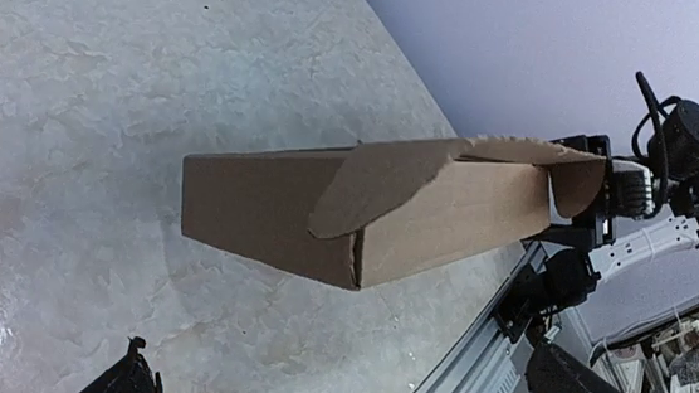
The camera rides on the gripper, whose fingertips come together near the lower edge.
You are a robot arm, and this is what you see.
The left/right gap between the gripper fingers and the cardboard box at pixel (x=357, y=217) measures 0.3 inches right.
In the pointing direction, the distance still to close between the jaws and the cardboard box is 3.9 inches.
